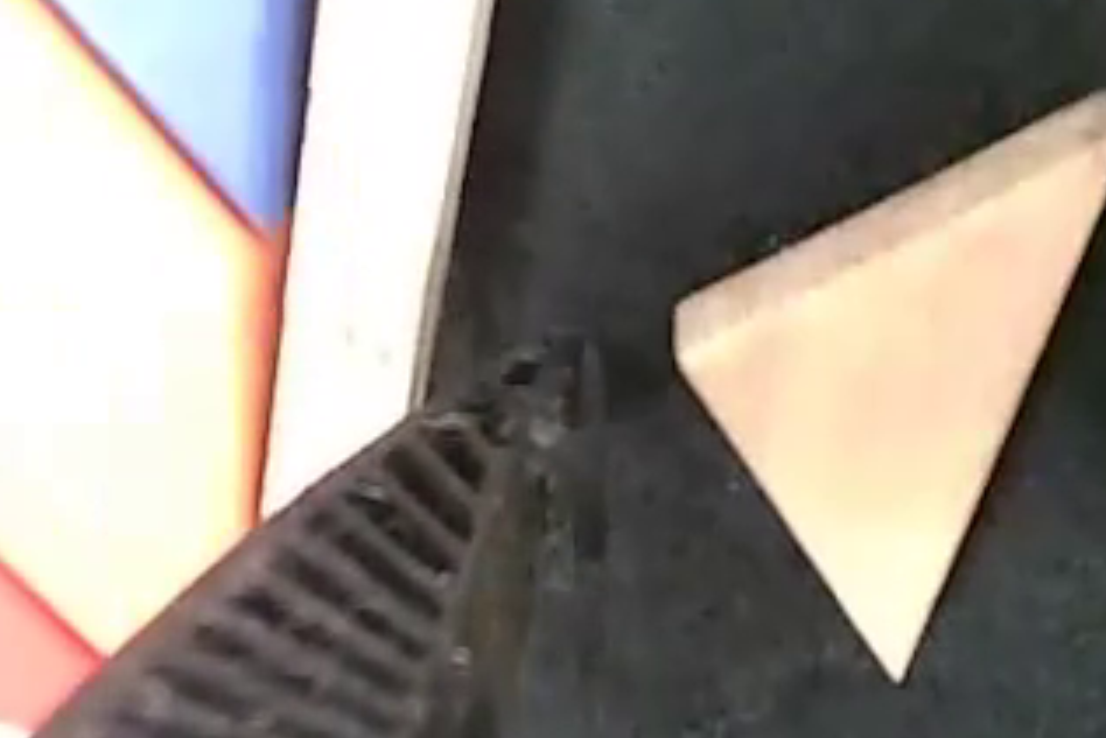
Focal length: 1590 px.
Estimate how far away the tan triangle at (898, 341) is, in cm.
11.4
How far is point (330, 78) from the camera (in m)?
0.102
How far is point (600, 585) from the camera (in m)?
0.128
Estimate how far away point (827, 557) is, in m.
0.123
